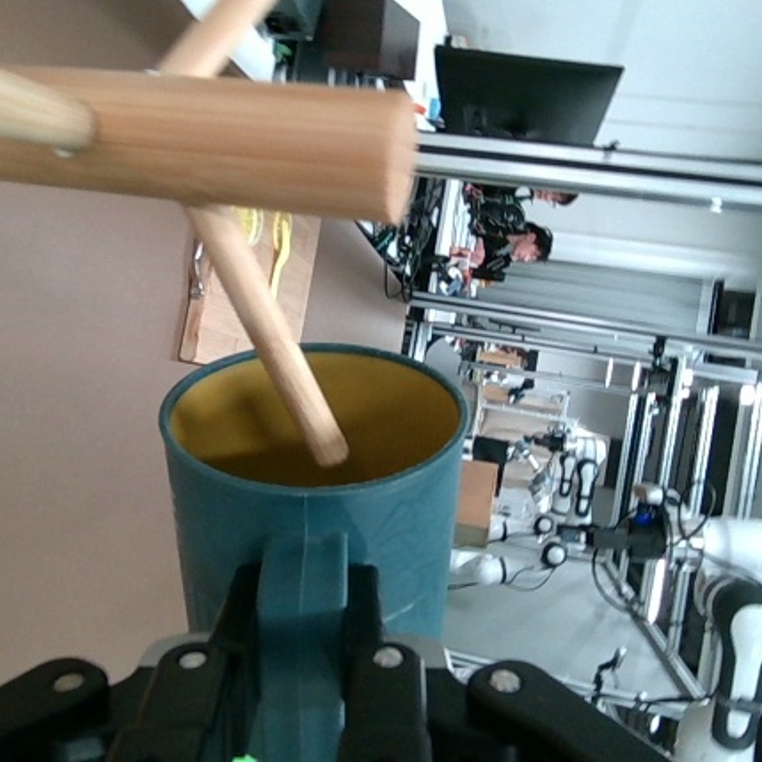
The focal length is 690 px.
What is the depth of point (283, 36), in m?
0.772
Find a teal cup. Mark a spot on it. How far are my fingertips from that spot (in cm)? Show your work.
Where the fingertips would meet: at (305, 603), depth ~ 16.4 cm
Teal cup: at (254, 500), depth ~ 14.1 cm
Forward = object depth - fingertip depth = 14.1 - 16.4 = -2.3 cm
Right of the fingertips ~ -0.9 cm
Down from the fingertips ~ -3.0 cm
Straight-line distance = sqrt(forward**2 + right**2 + down**2) = sqrt((-2.3)**2 + (-0.9)**2 + (-3.0)**2) = 3.9 cm
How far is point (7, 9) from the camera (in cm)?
40.2
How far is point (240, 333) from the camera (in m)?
0.768
